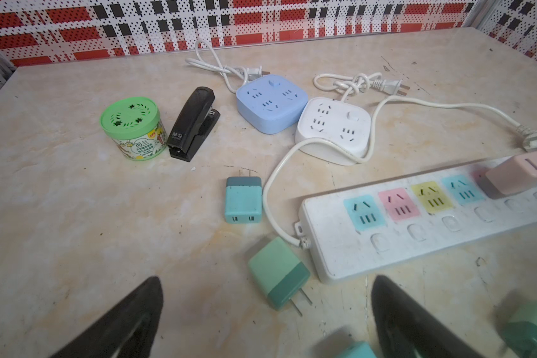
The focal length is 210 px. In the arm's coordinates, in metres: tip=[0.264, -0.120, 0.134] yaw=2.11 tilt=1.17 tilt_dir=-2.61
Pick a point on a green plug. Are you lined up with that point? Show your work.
Green plug: at (278, 272)
Spot straight below the gripper: (262, 328)
Gap right in the picture ≈ 0.014 m
Gap up in the picture ≈ 0.036 m
Picture right, in the arm's axes = (cos(yaw), sin(yaw)) = (cos(2.11), sin(2.11)) = (-0.513, 0.858)
Picture up, in the arm's axes = (-sin(yaw), cos(yaw)) = (-0.858, -0.513)
Move = gap right × picture right + gap up × picture up = 0.014 × (-0.513, 0.858) + 0.036 × (-0.858, -0.513) = (-0.038, -0.006) m
Goal = tip + move = (0.264, -0.120) + (-0.038, -0.006) = (0.226, -0.126) m
Distance to move = √((-0.038)² + (-0.006)²) = 0.038 m
Lined up (within 0.02 m)? 0.038 ≥ 0.02, so no
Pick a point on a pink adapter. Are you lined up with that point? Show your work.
Pink adapter: at (518, 173)
Spot straight below the gripper: (262, 328)
Gap right in the picture ≈ 0.253 m
Gap up in the picture ≈ 0.107 m
Picture right, in the arm's axes = (cos(yaw), sin(yaw)) = (cos(2.11), sin(2.11)) = (-0.513, 0.858)
Picture up, in the arm's axes = (-sin(yaw), cos(yaw)) = (-0.858, -0.513)
Move = gap right × picture right + gap up × picture up = 0.253 × (-0.513, 0.858) + 0.107 × (-0.858, -0.513) = (-0.222, 0.162) m
Goal = tip + move = (0.264, -0.120) + (-0.222, 0.162) = (0.042, 0.042) m
Distance to move = √((-0.222)² + 0.162²) = 0.275 m
Lined up (within 0.02 m)? 0.275 ≥ 0.02, so no
